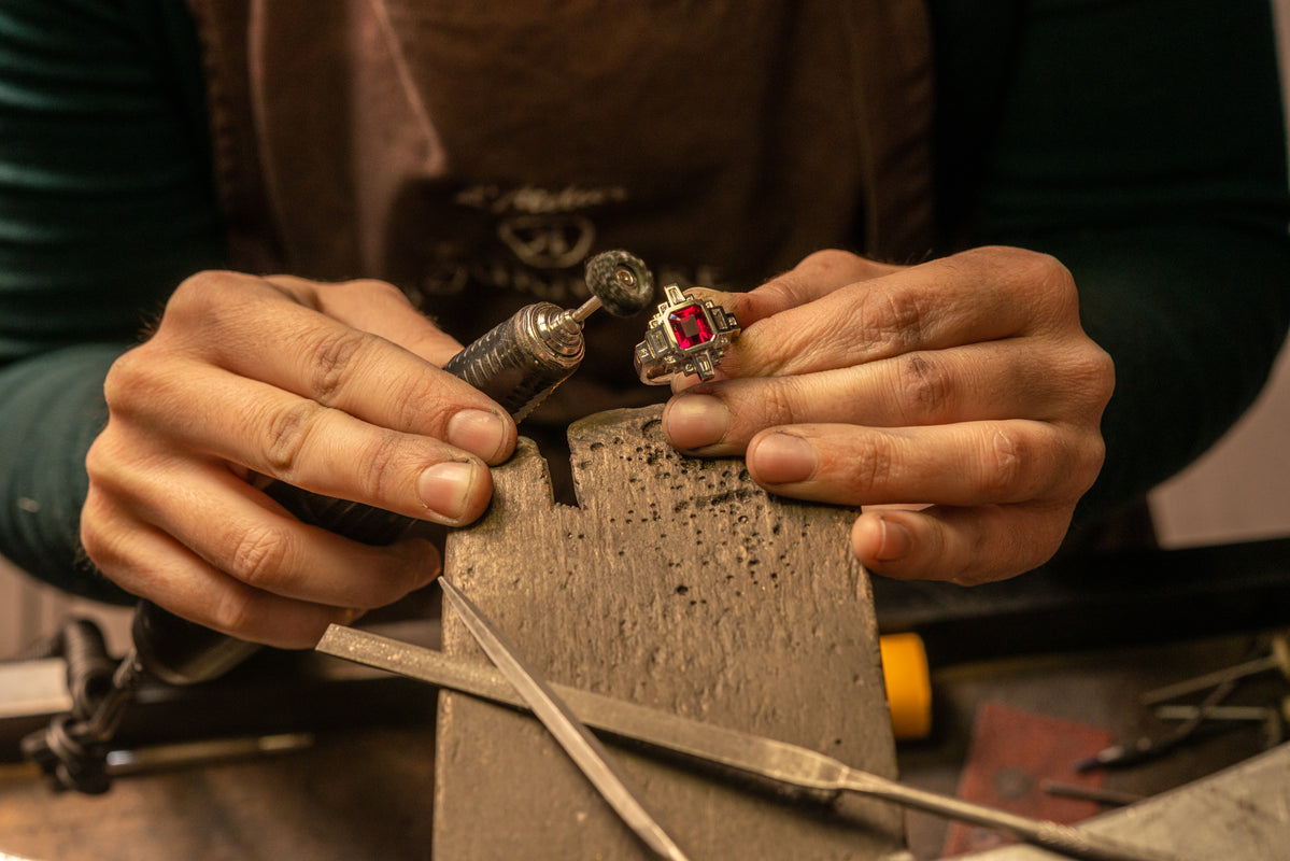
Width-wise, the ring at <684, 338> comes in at 2.1 centimeters.
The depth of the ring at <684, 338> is 19.6 centimeters.
